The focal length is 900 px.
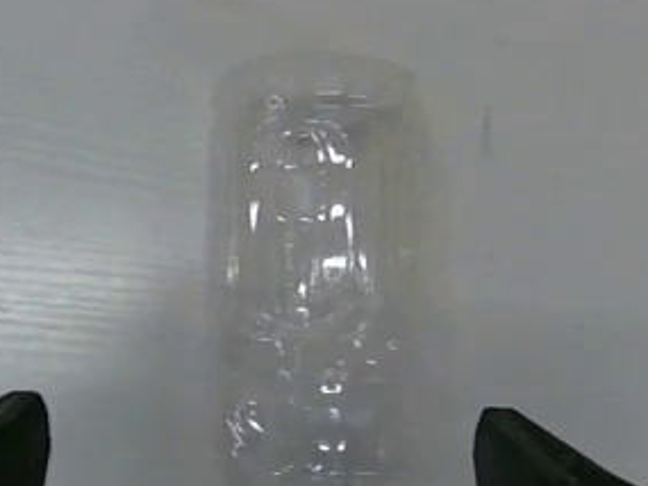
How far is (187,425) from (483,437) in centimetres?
16.2

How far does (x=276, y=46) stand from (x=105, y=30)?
0.182 feet

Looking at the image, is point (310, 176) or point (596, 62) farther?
point (596, 62)

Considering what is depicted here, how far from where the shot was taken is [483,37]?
316 mm

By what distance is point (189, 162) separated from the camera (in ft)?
0.964

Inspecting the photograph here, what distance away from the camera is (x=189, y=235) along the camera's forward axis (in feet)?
0.957

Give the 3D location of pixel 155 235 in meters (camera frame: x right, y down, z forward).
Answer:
(-0.055, -0.002, 0.290)

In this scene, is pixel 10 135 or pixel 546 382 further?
pixel 546 382

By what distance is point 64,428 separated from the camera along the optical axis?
279 mm

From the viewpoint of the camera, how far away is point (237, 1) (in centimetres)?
30.1

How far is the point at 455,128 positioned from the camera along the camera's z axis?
12.24 inches

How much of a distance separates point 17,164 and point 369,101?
4.61 inches

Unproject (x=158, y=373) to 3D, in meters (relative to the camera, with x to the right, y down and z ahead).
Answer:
(-0.054, 0.042, 0.286)

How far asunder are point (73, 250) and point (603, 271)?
0.181 m

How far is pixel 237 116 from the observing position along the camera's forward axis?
29.8cm

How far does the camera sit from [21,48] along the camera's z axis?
0.288 meters

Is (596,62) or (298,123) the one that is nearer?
(298,123)

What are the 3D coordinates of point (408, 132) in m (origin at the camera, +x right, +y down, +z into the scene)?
(0.028, -0.037, 0.308)

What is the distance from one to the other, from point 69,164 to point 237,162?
54mm

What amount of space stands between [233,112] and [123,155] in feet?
0.126

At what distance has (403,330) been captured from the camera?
0.988 feet
